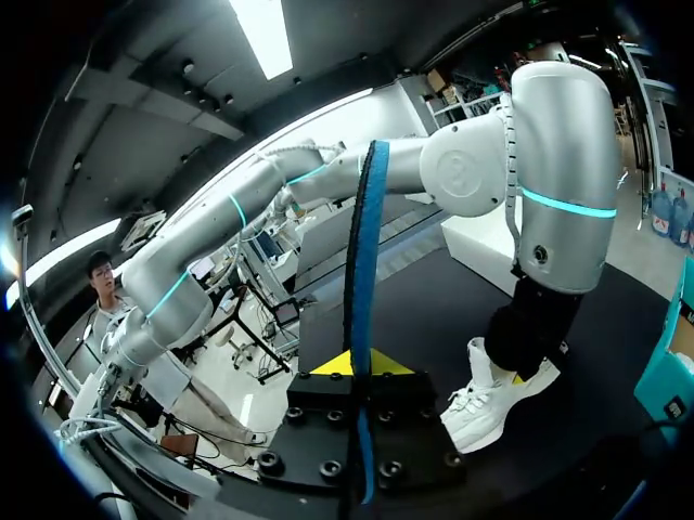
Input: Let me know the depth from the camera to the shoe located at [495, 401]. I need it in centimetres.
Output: Approx. 25 centimeters.
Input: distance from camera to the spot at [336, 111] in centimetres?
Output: Approx. 388 centimeters.
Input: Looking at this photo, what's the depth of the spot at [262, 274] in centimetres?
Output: Approx. 201 centimeters.
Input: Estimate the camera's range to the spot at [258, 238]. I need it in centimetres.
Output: Approx. 336 centimeters.
